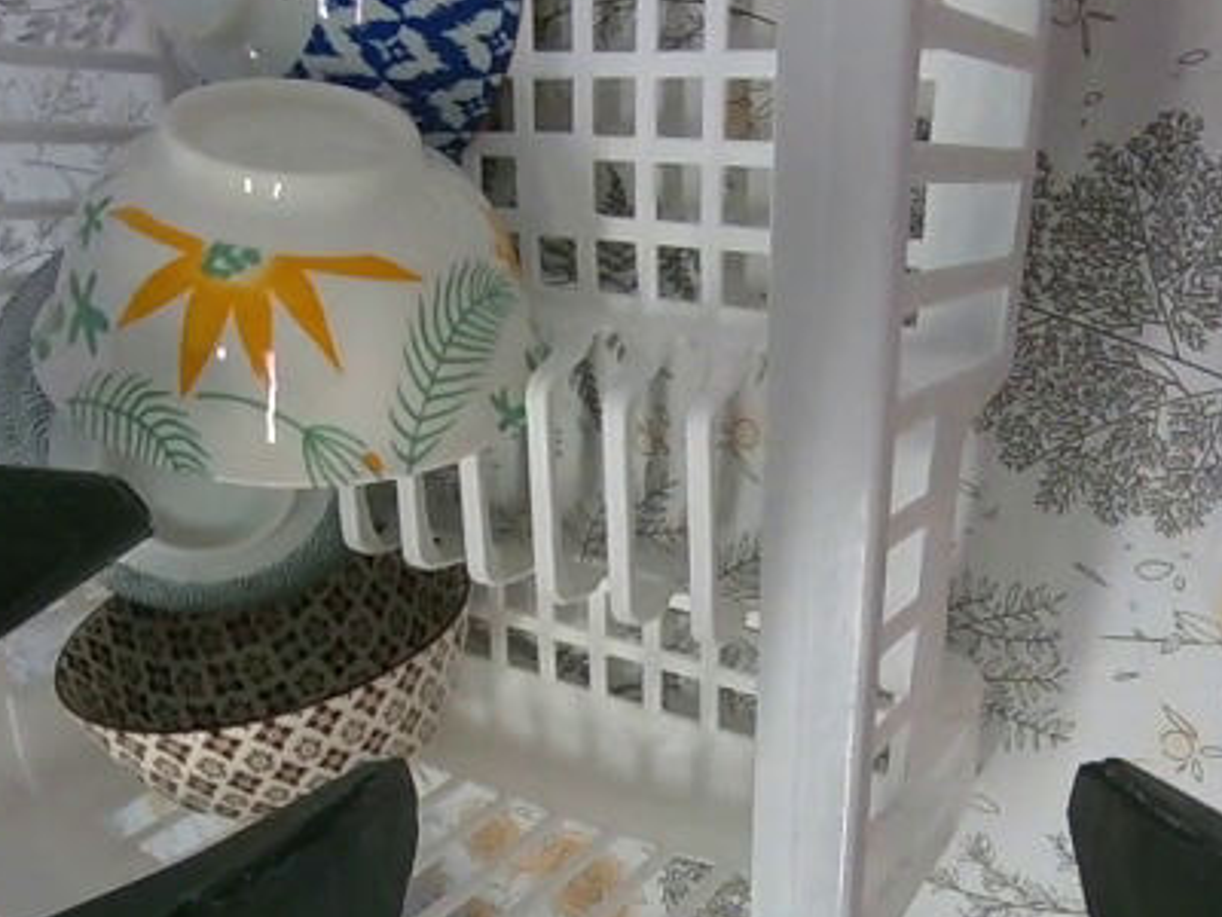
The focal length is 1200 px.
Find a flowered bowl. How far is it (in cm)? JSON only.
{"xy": [288, 304], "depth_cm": 24.6}
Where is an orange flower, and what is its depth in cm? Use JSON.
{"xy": [227, 279], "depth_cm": 24.3}
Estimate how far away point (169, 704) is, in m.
0.315
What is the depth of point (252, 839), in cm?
11.4
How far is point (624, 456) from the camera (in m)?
0.278
